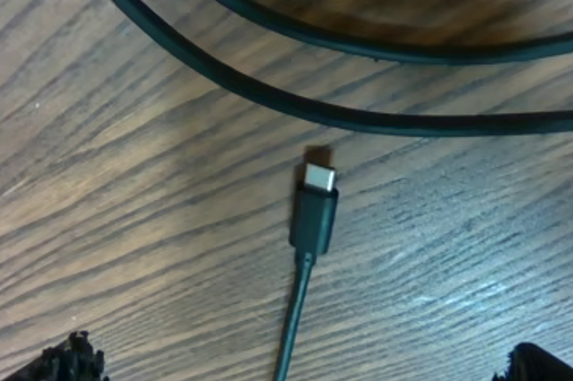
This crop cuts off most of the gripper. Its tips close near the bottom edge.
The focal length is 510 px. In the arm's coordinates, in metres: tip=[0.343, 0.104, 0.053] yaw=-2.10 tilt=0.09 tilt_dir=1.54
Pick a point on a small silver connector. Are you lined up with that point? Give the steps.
Small silver connector: at (318, 177)
Spot straight below the gripper: (328, 216)
Error right in the image ≈ -0.003 m
Error up in the image ≈ 0.011 m
Image right, in the arm's axes = (cos(yaw), sin(yaw)) = (cos(-2.10), sin(-2.10)) = (-0.505, -0.863)
Image up, in the arm's axes = (-sin(yaw), cos(yaw)) = (0.863, -0.505)
Move = error right * image right + error up * image up = -0.003 * (-0.505, -0.863) + 0.011 * (0.863, -0.505) = (0.011, -0.003) m
Target = tip + move = (0.343, 0.104) + (0.011, -0.003) = (0.354, 0.101) m
Length of the move = sqrt(0.011^2 + (-0.003)^2) = 0.011 m
Lined up (within 0.02 m)? 0.011 < 0.02, so yes
